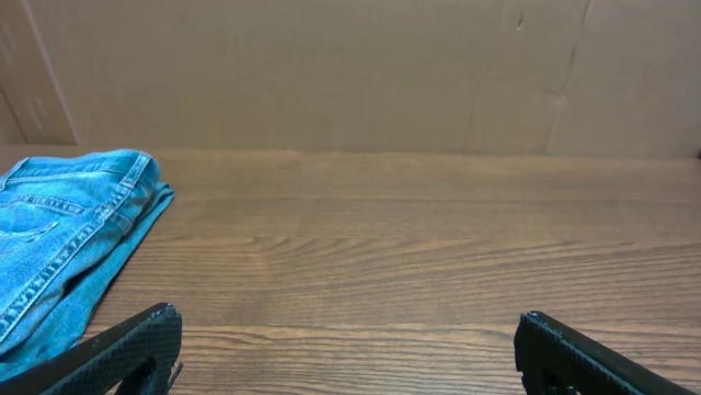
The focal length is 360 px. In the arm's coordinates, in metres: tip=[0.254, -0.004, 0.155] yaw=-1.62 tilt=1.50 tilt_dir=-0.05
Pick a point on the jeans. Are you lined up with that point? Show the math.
Jeans: at (66, 243)
Going straight down, the gripper lands: below the picture
Gap right in the picture: about -0.238 m
Gap up in the picture: about 0.175 m
Picture right, in the arm's axes = (cos(yaw), sin(yaw)) = (cos(-1.62), sin(-1.62)) = (-0.049, -0.999)
Picture up, in the arm's axes = (-sin(yaw), cos(yaw)) = (0.999, -0.049)
Move = gap right * picture right + gap up * picture up = -0.238 * (-0.049, -0.999) + 0.175 * (0.999, -0.049) = (0.186, 0.229) m
Target = tip + move = (0.254, -0.004) + (0.186, 0.229) = (0.440, 0.225) m
Length of the move = sqrt(0.186^2 + 0.229^2) = 0.295 m
Lined up (within 0.02 m)? 0.295 >= 0.02, so no
